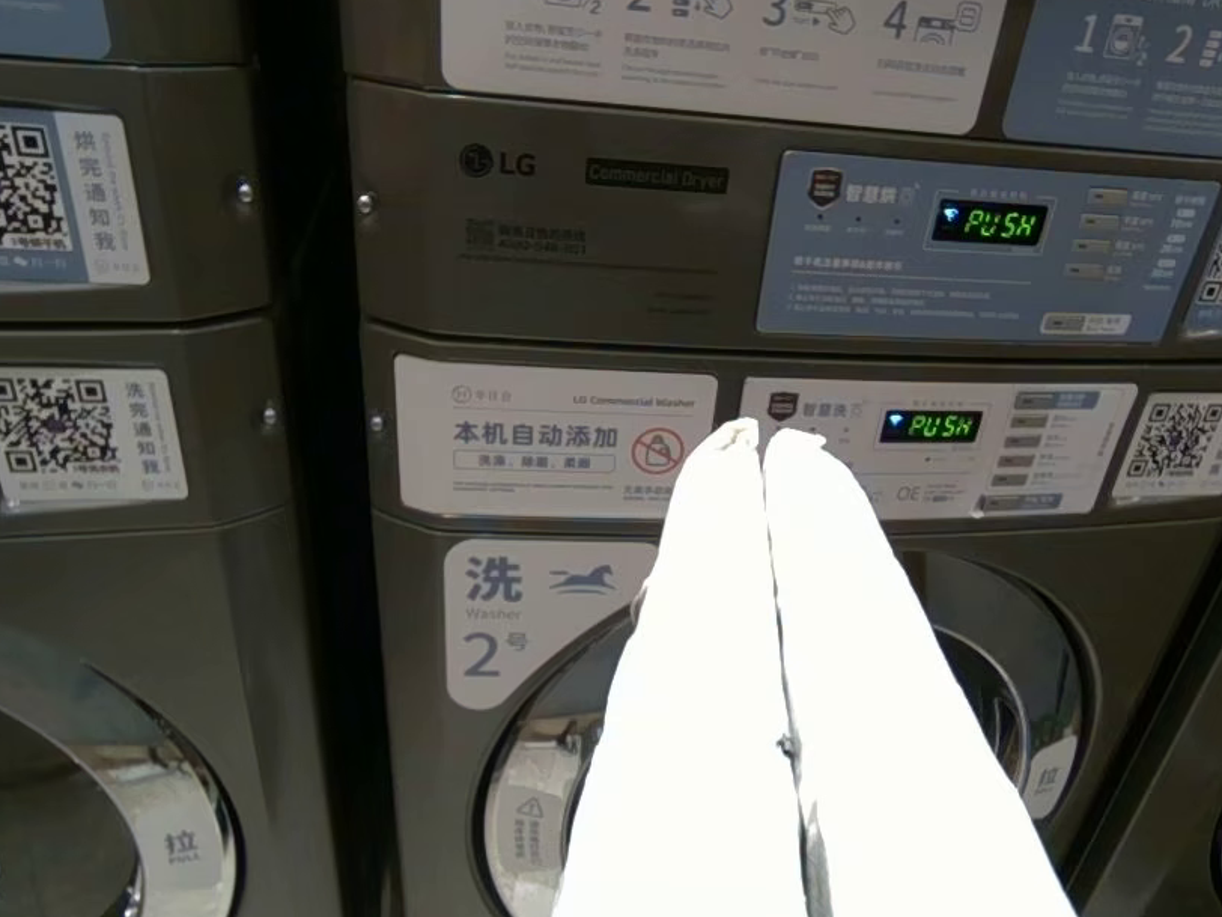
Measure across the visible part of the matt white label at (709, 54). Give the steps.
Actual size ≈ 28.4 cm
Endpoints: (443, 54), (992, 54)
Size in the image = 992 - 443 = 549 px
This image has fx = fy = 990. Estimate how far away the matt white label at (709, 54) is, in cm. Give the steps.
Depth = focal length · actual size / size in the image = 990 · 28.4 / 549 = 51.2 cm
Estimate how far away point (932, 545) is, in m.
0.71
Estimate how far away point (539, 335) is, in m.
0.57
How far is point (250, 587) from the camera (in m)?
0.66
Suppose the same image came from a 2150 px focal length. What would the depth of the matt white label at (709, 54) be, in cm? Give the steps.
Depth = focal length · actual size / size in the image = 2150 · 28.4 / 549 = 111.2 cm
